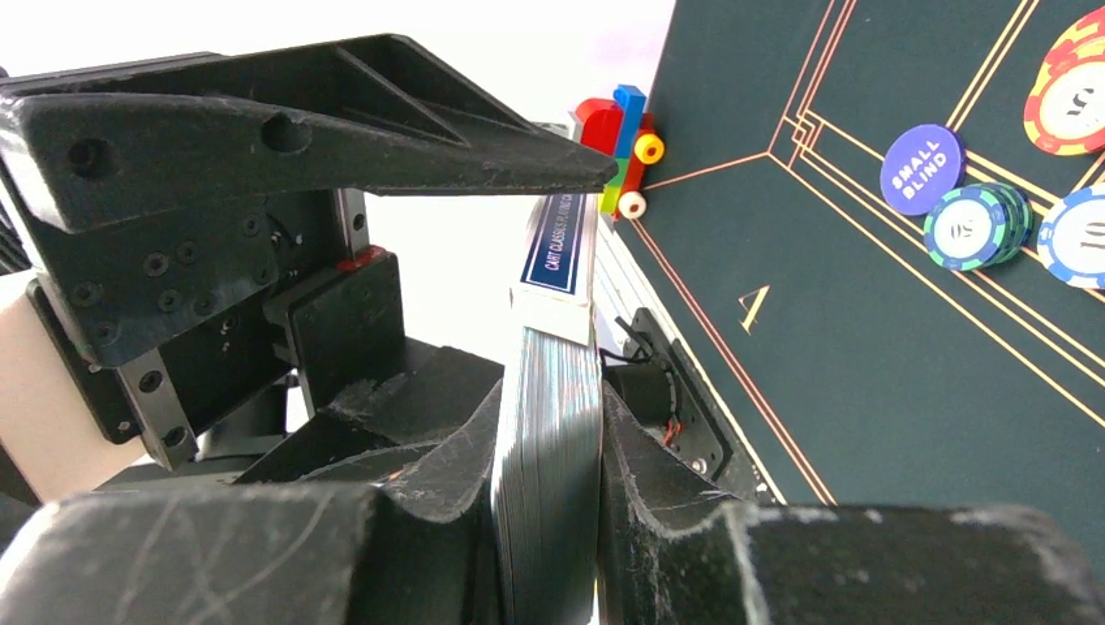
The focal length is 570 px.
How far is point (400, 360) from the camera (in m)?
0.216
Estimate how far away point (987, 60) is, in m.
0.268
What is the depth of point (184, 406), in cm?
15.9
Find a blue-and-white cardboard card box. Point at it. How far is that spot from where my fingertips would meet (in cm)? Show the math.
Where the fingertips would meet: pixel (555, 420), depth: about 14.8 cm
Blue-and-white cardboard card box: pixel (550, 292), depth: about 13.0 cm
Forward = object depth - fingertip depth = 13.0 - 14.8 = -1.8 cm
Right of the fingertips: about -0.1 cm
Down from the fingertips: about -3.3 cm
Distance = sqrt(forward^2 + right^2 + down^2) = sqrt((-1.8)^2 + (-0.1)^2 + (-3.3)^2) = 3.8 cm
